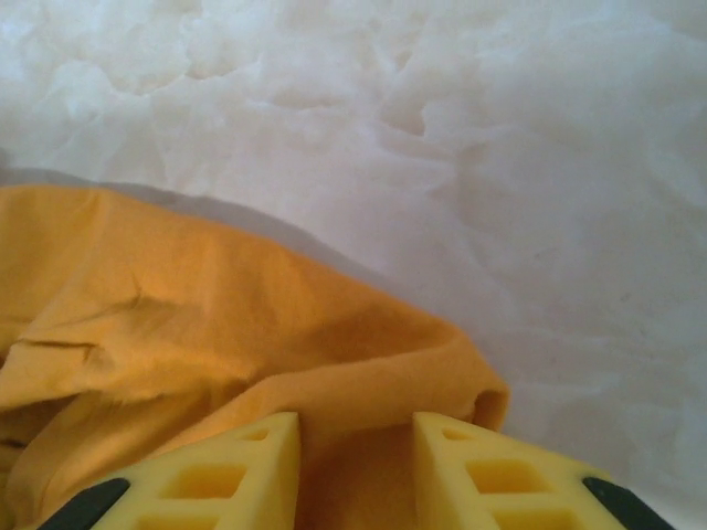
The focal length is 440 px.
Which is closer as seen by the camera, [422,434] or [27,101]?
[422,434]

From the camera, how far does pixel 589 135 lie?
107 millimetres

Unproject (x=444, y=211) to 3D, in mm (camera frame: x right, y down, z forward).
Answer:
(25, -16, 118)

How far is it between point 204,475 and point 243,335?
0.170 feet

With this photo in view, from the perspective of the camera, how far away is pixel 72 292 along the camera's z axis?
12.7 centimetres

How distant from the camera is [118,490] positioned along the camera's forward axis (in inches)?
2.40

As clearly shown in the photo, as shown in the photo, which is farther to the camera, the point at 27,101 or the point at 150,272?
the point at 27,101

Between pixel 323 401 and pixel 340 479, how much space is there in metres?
0.02

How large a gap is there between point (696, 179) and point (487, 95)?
5.3 centimetres

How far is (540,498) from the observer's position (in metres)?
0.06

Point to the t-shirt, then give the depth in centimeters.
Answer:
(199, 320), 11.8 centimeters

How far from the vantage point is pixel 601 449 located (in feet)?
0.34

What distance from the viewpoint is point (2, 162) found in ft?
0.59

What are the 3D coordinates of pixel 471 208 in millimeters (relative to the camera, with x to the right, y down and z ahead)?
(31, -16, 116)

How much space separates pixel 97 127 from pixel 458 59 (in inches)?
5.24

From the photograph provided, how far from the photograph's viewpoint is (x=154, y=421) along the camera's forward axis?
12.5 cm

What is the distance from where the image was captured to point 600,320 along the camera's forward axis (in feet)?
0.34

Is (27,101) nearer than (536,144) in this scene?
No
